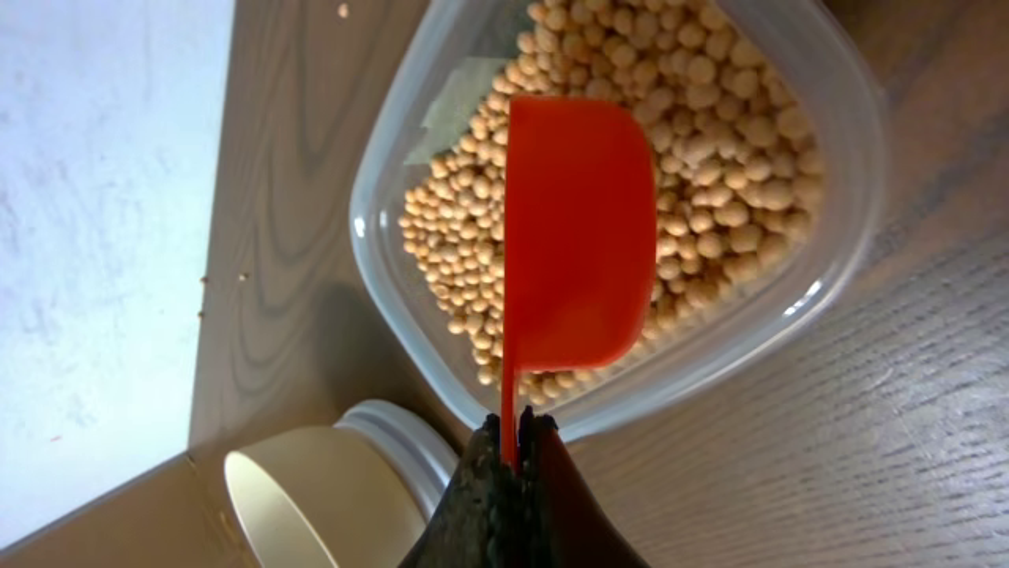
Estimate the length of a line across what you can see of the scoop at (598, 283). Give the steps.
Actual size ≈ 2.8 cm
Edges: (505, 282), (651, 285)
Size in the image = √((651 - 505)² + (285 - 282)²) = 146 px
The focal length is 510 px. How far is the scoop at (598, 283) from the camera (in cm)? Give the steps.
Depth = focal length · actual size / size in the image = 510 · 2.8 / 146 = 9.8 cm
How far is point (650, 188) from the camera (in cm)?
9.6
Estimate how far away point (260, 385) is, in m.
0.548
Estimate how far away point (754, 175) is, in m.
0.119
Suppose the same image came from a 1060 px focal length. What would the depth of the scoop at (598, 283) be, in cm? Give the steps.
Depth = focal length · actual size / size in the image = 1060 · 2.8 / 146 = 20.3 cm
